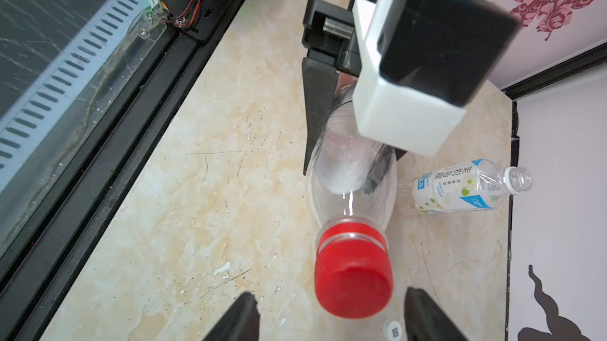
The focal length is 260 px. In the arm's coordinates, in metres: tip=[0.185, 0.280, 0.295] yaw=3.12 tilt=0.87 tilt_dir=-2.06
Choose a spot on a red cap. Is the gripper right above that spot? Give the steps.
Red cap: at (353, 282)
Where the gripper would land: (322, 299)
Offset right in the image ≈ 0.010 m
Offset up in the image ≈ 0.006 m
Image right, in the arm's axes = (cos(yaw), sin(yaw)) = (cos(3.12), sin(3.12)) = (-1.000, 0.022)
Image up, in the arm's axes = (-sin(yaw), cos(yaw)) = (-0.022, -1.000)
Move = offset right * image right + offset up * image up = 0.010 * (-1.000, 0.022) + 0.006 * (-0.022, -1.000) = (-0.010, -0.006) m
Target = tip + move = (0.185, 0.280) + (-0.010, -0.006) = (0.175, 0.274) m
Distance to move = sqrt((-0.010)^2 + (-0.006)^2) = 0.012 m
Lined up (within 0.02 m)? 0.012 < 0.02, so yes
